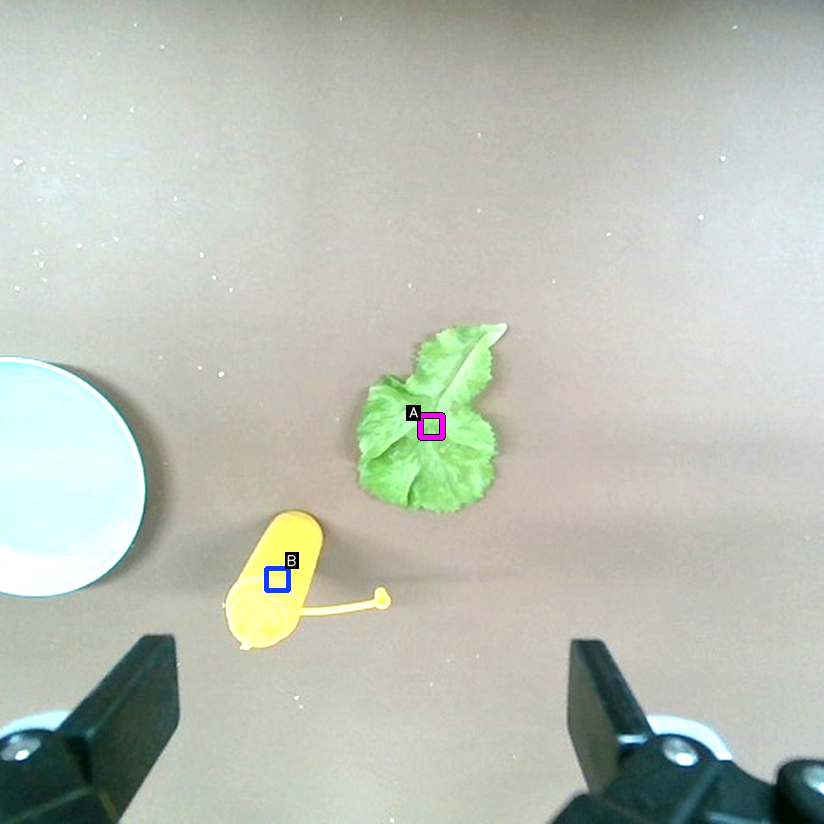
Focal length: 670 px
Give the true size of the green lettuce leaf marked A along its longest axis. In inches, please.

That's around 5.6 in.

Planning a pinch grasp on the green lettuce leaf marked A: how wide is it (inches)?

Something like 3.9 in.

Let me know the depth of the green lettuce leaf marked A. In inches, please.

About 21.3 in from the camera.

